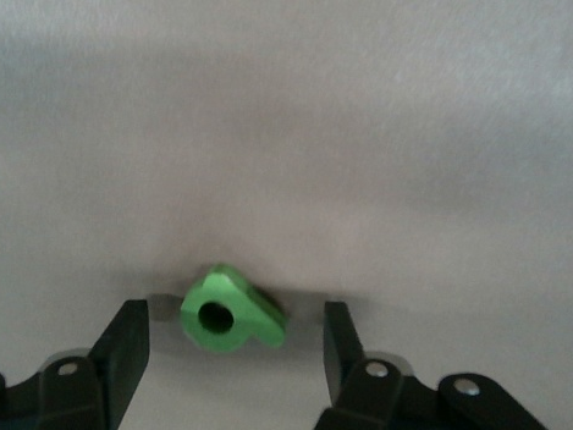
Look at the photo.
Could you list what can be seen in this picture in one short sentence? There is a small green piece with a round hole, two black gripper fingers and a pale grey surface.
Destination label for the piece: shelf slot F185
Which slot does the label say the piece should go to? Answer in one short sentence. The piece should go to shelf slot F185.
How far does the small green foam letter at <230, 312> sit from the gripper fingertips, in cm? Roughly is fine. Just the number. 2
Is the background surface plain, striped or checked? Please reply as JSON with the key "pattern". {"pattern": "plain"}
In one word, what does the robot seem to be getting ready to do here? Grasping
